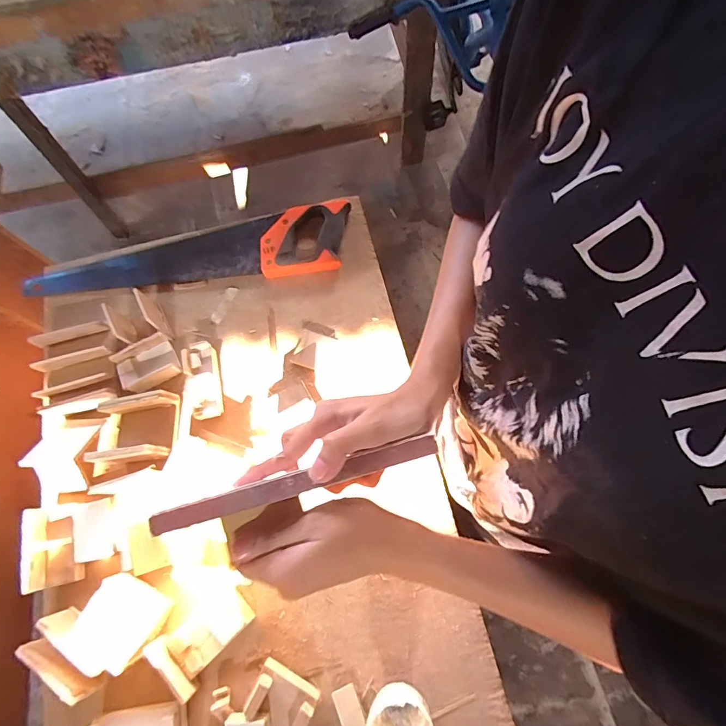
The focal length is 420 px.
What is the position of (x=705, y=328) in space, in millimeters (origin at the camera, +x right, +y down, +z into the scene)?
(132, -13, 161)

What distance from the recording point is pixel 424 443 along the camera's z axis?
0.289 metres

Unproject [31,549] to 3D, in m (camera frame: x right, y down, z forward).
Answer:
(-0.400, 0.225, 0.501)

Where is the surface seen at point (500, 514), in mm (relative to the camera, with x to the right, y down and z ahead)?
(96, 107, 294)

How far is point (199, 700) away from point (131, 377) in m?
0.407

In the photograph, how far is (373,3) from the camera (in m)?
1.082

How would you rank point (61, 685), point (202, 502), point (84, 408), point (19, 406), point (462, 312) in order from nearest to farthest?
point (202, 502), point (462, 312), point (61, 685), point (84, 408), point (19, 406)

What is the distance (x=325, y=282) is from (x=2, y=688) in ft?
2.533

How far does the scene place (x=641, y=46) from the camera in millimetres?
169

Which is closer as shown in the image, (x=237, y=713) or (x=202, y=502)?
(x=202, y=502)

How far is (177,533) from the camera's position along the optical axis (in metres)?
0.522

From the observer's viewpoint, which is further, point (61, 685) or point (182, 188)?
point (182, 188)

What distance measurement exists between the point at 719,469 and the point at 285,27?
4.419ft

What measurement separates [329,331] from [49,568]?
0.463m

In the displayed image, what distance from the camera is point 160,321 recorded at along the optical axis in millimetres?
626

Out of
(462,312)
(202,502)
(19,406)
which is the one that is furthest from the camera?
(19,406)

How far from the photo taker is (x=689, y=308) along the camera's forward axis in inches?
6.52

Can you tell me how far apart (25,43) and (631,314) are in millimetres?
1382

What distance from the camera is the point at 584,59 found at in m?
0.192

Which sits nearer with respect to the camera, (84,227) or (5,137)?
(84,227)

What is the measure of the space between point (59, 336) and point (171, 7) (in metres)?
0.854

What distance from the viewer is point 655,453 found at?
17.6cm

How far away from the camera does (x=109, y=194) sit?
1.417 metres
